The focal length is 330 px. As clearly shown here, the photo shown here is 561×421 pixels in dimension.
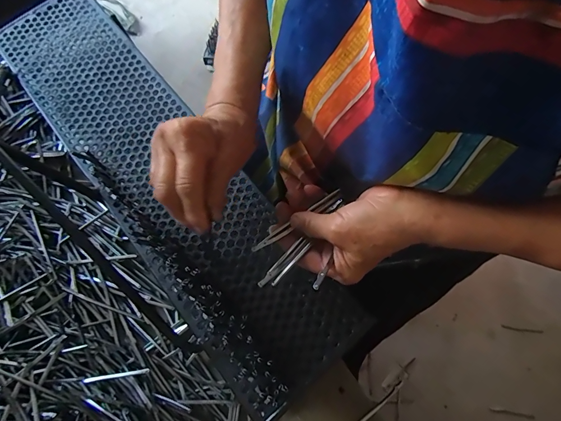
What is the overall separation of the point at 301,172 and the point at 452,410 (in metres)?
0.807

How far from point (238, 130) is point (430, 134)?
16.0 centimetres

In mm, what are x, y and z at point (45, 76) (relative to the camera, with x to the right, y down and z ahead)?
(-308, -176, 444)

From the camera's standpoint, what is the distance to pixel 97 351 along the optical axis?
1.291ft

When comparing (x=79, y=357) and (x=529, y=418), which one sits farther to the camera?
(x=529, y=418)

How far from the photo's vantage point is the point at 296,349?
1.056 feet

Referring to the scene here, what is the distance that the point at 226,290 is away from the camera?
1.116 ft

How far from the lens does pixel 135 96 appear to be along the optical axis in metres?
0.426

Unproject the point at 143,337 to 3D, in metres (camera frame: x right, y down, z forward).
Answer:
(-0.168, 0.155, 0.416)

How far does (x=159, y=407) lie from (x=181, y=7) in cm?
140.5

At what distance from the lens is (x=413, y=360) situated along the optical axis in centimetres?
88.5

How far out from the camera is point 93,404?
35.3 cm

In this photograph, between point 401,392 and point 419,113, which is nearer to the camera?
point 419,113

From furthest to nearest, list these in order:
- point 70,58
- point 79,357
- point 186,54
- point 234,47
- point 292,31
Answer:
point 186,54, point 70,58, point 79,357, point 234,47, point 292,31

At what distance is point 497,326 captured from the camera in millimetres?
891

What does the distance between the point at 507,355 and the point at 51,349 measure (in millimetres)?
995

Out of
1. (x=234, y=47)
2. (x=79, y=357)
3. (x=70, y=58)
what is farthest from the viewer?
(x=70, y=58)

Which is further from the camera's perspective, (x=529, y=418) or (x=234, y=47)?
(x=529, y=418)

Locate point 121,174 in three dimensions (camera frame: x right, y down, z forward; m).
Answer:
(-0.184, -0.041, 0.390)

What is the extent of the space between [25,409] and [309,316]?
0.975 ft

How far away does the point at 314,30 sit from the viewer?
237 mm

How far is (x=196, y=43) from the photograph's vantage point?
4.060 ft

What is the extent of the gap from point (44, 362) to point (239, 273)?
23.7 centimetres
